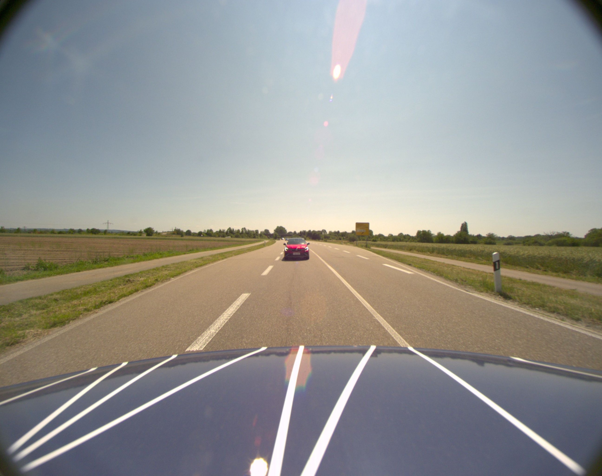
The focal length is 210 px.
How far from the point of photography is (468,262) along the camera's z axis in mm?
18253

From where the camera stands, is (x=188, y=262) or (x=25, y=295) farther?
(x=188, y=262)

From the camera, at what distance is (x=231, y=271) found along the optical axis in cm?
1090

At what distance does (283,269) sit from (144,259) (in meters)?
11.4

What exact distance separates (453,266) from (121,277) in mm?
19451

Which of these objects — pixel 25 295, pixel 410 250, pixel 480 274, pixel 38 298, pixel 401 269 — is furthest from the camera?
pixel 410 250

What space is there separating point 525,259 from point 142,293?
22176 millimetres

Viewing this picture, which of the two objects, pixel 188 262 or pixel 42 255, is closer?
pixel 188 262

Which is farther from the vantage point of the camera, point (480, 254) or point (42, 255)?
point (42, 255)

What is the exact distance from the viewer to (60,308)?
5577mm

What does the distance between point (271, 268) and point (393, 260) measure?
840 cm

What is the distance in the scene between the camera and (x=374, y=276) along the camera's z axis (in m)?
8.81

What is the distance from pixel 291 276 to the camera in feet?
31.2

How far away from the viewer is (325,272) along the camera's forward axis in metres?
9.89

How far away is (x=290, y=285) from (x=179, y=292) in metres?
3.67

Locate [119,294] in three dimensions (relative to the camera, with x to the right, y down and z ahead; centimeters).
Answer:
(-587, 173, 679)

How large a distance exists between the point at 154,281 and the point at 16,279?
212 inches

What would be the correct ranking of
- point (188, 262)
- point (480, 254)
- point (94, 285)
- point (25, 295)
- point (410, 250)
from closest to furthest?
point (25, 295)
point (94, 285)
point (188, 262)
point (480, 254)
point (410, 250)

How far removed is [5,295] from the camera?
6565 millimetres

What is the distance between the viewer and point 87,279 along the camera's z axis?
9026mm

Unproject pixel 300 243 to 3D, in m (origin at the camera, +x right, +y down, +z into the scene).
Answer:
(-0.12, 0.27, 16.73)

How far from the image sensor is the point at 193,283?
8.19 metres

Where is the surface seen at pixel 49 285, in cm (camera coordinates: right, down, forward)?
(-944, 170, 788)
